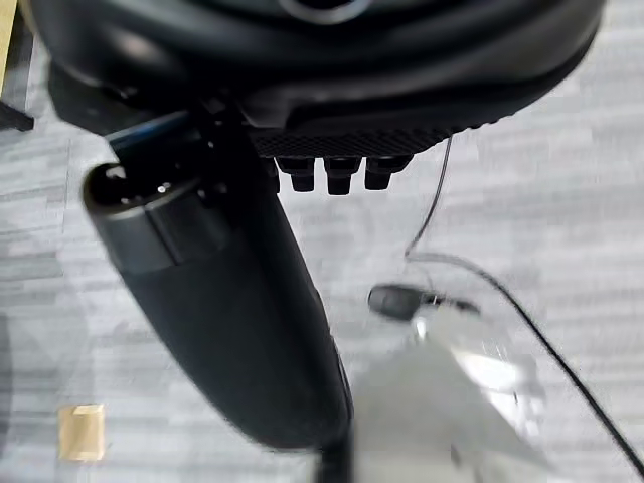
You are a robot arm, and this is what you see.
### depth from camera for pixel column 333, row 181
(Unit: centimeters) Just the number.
17.3

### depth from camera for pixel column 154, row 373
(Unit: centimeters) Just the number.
70.9

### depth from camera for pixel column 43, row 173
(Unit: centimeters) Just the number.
86.5

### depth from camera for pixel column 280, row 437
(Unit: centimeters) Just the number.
8.8

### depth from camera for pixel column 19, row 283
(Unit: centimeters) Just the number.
80.3

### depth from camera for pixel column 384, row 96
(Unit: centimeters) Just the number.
5.8

